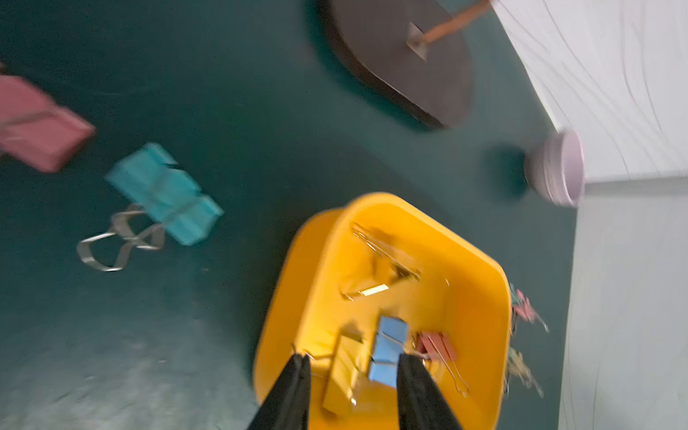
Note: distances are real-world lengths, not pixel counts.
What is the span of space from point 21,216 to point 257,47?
153 millimetres

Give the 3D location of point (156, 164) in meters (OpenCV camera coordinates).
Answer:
(-0.101, -0.026, 0.165)

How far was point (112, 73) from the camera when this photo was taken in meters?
0.159

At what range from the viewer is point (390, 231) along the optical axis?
0.256 meters

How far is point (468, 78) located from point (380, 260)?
224mm

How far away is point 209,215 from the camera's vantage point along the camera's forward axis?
180mm

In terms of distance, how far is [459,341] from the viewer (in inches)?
12.55

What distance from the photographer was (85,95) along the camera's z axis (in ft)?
0.500

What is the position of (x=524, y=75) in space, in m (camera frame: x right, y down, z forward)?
(0.306, -0.221, 0.479)

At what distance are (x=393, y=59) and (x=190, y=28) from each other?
15.9cm

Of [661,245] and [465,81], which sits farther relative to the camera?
[661,245]

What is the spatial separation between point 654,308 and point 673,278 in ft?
0.205

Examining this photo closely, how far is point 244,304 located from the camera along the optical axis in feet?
0.655

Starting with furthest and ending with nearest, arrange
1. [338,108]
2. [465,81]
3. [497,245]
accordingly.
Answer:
1. [497,245]
2. [465,81]
3. [338,108]

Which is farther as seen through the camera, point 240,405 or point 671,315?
point 671,315

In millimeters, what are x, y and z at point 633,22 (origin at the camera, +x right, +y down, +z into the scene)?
(399, -248, 381)

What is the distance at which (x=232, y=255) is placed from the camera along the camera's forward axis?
195 millimetres

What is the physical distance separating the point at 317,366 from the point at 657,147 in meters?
0.716

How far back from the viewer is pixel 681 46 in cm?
38.2

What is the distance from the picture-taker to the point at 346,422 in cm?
23.7

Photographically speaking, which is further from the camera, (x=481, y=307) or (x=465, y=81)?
(x=465, y=81)

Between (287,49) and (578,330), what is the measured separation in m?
0.740

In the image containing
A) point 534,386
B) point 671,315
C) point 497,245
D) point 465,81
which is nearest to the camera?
point 465,81
